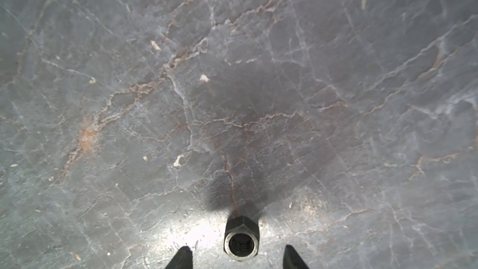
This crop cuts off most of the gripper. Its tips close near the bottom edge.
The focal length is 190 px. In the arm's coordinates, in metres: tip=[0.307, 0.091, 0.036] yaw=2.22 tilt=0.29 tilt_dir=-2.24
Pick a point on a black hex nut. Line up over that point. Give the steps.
Black hex nut: pixel (241, 228)
Spot straight below the gripper: (237, 239)
Gap right in the image ≈ 0.003 m
Gap up in the image ≈ 0.007 m
Image right, in the arm's axes = (cos(yaw), sin(yaw)) = (cos(2.22), sin(2.22)) = (-0.605, 0.797)
Image up, in the arm's axes = (-sin(yaw), cos(yaw)) = (-0.797, -0.605)
Move = gap right × image right + gap up × image up = 0.003 × (-0.605, 0.797) + 0.007 × (-0.797, -0.605) = (-0.007, -0.002) m
Goal = tip + move = (0.307, 0.091) + (-0.007, -0.002) = (0.300, 0.089) m
Distance to move = √((-0.007)² + (-0.002)²) = 0.007 m
Lined up already (within 0.02 m)? 0.007 < 0.02, so yes
